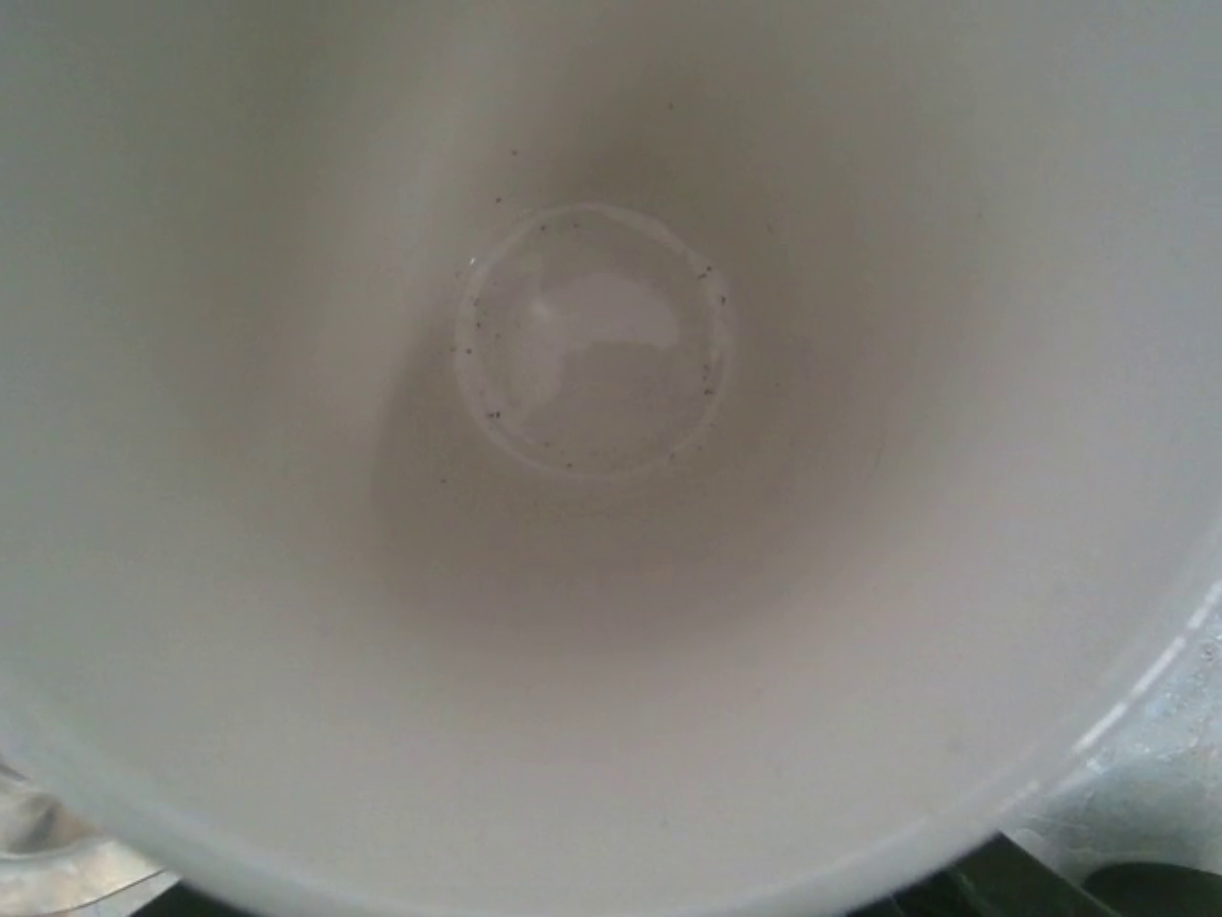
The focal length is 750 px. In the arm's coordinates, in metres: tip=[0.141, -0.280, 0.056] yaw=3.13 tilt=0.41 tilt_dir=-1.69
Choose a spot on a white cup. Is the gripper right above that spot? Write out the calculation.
White cup: pixel (608, 457)
Spot straight below the gripper: (607, 616)
Gap right in the picture ≈ 0.001 m
Gap up in the picture ≈ 0.030 m
Picture right, in the arm's axes = (cos(yaw), sin(yaw)) = (cos(3.13), sin(3.13)) = (-1.000, 0.012)
Picture up, in the arm's axes = (-sin(yaw), cos(yaw)) = (-0.012, -1.000)
Move = gap right * picture right + gap up * picture up = 0.001 * (-1.000, 0.012) + 0.030 * (-0.012, -1.000) = (-0.001, -0.030) m
New position = tip + move = (0.141, -0.280) + (-0.001, -0.030) = (0.140, -0.310) m
Length of the move = sqrt((-0.001)^2 + (-0.030)^2) = 0.030 m
Lined up (within 0.02 m)? 0.030 >= 0.02, so no
